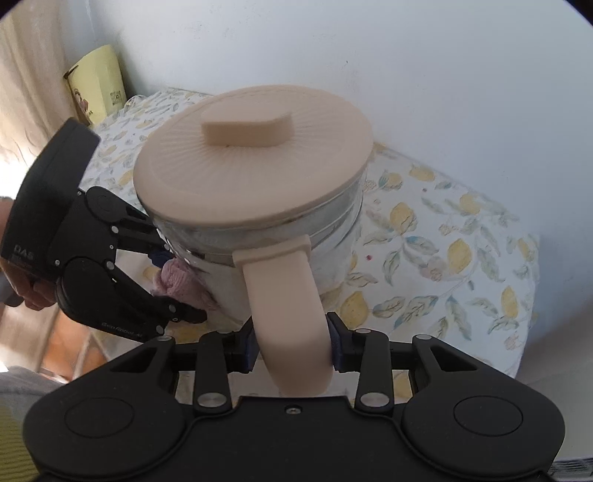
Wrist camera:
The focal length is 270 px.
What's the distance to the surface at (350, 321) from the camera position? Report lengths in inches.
About 10.4 inches.

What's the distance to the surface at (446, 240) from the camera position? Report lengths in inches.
About 11.8 inches.

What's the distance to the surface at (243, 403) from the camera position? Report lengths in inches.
About 2.2 inches.

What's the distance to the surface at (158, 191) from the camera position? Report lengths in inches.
About 4.6 inches.

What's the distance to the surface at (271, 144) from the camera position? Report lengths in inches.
About 5.0 inches.

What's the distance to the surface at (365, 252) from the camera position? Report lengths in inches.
About 12.0 inches.

